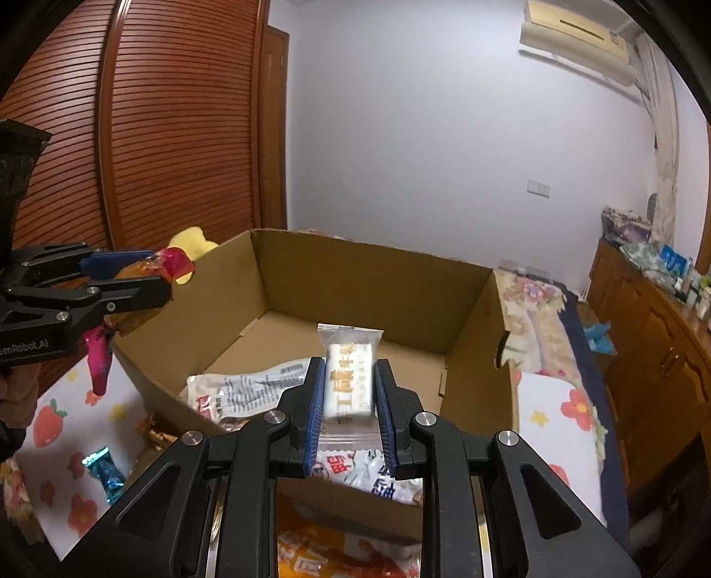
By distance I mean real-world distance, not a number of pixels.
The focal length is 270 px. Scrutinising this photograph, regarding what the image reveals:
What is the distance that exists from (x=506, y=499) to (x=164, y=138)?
1.044 meters

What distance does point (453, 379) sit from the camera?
0.253 metres

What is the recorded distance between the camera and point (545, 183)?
4.467ft

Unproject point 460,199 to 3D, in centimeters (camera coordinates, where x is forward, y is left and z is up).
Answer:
(168.8, -76.5, 64.9)

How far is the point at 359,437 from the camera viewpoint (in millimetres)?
105

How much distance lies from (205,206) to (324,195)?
4.301 feet

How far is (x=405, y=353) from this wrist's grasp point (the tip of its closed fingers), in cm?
20.6

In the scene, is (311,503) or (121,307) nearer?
(121,307)

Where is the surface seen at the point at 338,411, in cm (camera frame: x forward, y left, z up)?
(10.1, 0.4, -4.6)

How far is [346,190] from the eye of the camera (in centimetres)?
198.9

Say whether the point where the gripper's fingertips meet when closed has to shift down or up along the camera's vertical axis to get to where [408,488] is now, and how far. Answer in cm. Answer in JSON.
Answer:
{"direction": "down", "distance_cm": 11.0}

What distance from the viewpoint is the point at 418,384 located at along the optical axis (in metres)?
0.280

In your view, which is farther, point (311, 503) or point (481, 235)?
point (481, 235)

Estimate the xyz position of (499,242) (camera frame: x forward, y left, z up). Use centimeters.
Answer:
(170.7, -107.2, 36.6)

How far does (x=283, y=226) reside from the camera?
223.5cm

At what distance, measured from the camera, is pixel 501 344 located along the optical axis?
0.170 m

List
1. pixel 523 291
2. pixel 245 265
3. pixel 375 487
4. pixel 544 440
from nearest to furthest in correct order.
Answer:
pixel 375 487 → pixel 544 440 → pixel 245 265 → pixel 523 291

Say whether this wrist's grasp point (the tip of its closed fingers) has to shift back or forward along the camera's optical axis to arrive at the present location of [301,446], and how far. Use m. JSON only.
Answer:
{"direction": "back", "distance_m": 0.059}

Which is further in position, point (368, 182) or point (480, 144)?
point (368, 182)

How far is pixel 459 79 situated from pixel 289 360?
192.8 centimetres

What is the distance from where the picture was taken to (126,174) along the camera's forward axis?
1.854 feet

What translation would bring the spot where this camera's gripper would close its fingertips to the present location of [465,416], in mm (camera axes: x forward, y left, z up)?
(48, -87, -55)

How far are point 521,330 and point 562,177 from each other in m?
1.312

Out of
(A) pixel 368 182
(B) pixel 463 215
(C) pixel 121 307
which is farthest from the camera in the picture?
(A) pixel 368 182

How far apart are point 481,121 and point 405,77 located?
58.9cm

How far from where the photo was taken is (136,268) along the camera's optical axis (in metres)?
0.137

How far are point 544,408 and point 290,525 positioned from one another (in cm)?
28.3
